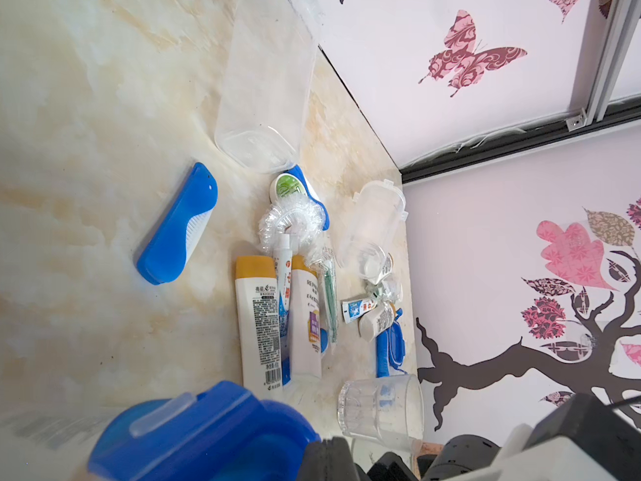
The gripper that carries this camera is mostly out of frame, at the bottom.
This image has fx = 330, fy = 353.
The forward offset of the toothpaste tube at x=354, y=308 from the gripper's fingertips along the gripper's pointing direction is 0.34 m.
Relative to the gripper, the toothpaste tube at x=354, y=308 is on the right.
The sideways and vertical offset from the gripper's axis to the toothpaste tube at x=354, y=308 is 0.05 m to the right and 0.17 m down.
